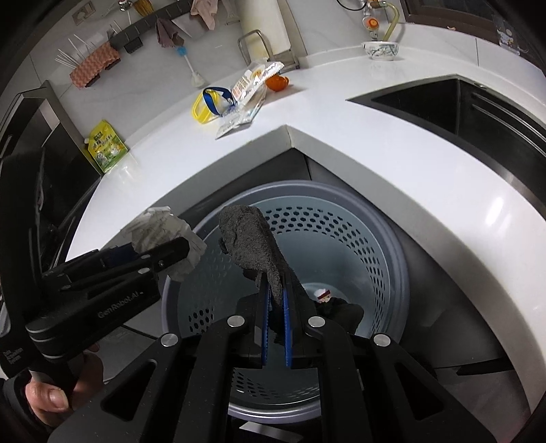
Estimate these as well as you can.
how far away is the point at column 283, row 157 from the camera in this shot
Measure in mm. 274 millimetres
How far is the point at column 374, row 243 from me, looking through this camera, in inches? 7.8 inches
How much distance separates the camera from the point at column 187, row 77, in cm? 54.6 centimetres
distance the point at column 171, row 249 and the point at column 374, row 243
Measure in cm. 18.8 centimetres
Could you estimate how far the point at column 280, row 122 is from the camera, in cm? 24.3 centimetres
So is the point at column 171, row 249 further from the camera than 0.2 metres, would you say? no
